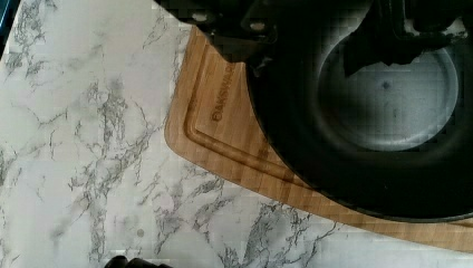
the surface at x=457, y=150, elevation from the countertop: 3.2 centimetres.
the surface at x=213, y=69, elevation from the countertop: 1.9 centimetres.
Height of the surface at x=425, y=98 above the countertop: 2.1 centimetres.
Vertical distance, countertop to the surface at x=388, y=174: 4.2 centimetres.
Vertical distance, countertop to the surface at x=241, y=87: 1.9 centimetres.
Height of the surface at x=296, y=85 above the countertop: 4.1 centimetres.
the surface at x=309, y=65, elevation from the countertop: 3.8 centimetres.
